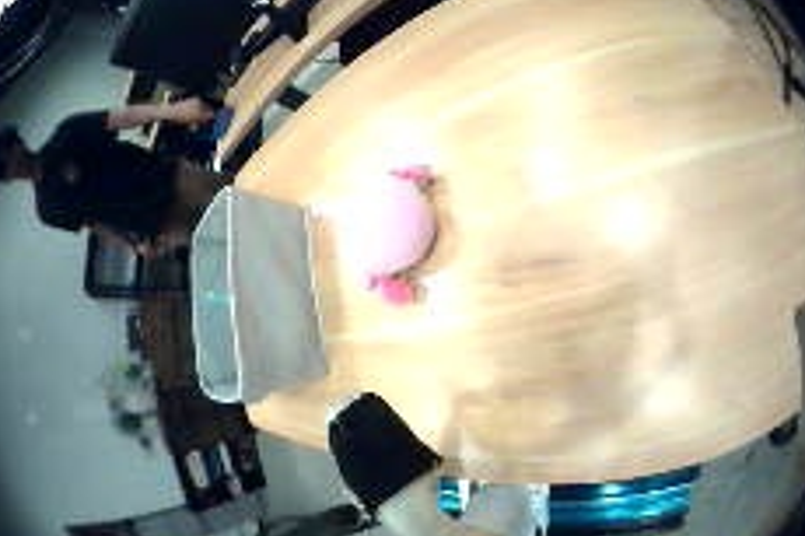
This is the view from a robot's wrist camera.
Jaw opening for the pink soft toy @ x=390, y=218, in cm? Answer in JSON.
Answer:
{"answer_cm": 9.9}
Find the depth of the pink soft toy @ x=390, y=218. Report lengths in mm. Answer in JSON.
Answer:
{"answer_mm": 276}
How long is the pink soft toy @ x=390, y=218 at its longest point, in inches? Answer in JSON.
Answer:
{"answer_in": 5.7}
